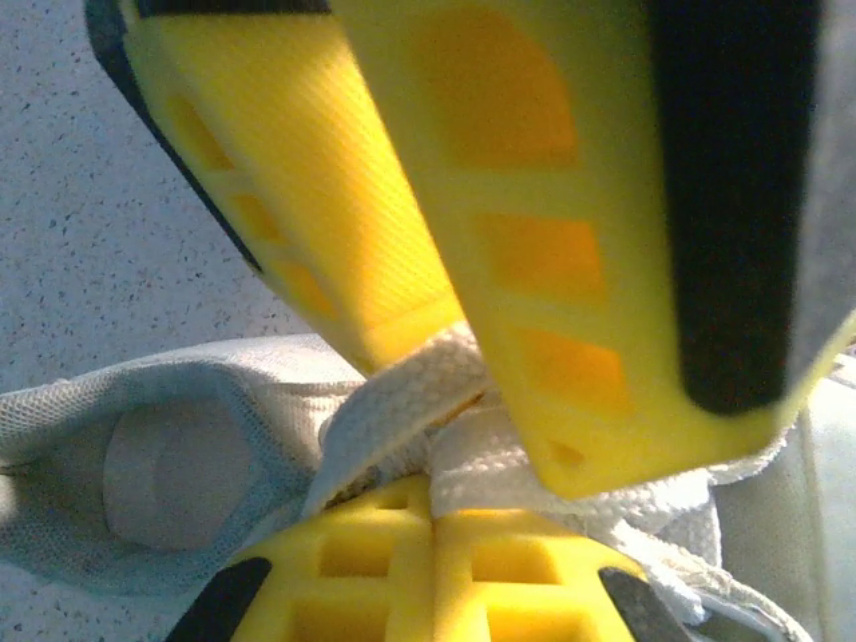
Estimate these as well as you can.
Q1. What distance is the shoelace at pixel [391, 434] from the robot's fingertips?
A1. The shoelace at pixel [391, 434] is located 0.032 m from the end effector's fingertips.

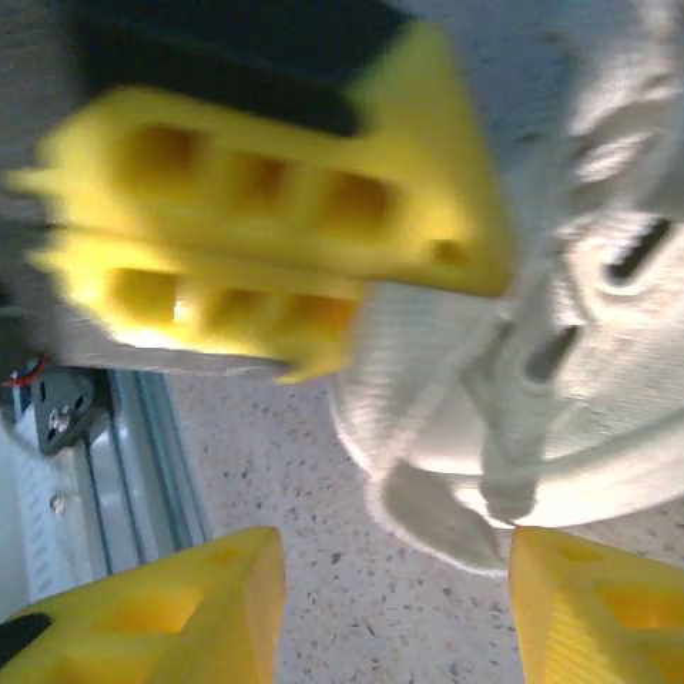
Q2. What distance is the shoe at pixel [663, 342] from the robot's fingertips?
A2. The shoe at pixel [663, 342] is located 0.068 m from the end effector's fingertips.

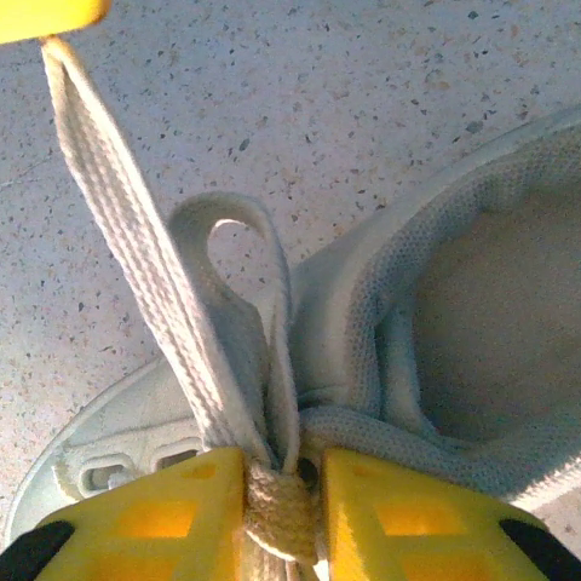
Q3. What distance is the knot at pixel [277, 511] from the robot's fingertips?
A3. The knot at pixel [277, 511] is located 0.012 m from the end effector's fingertips.

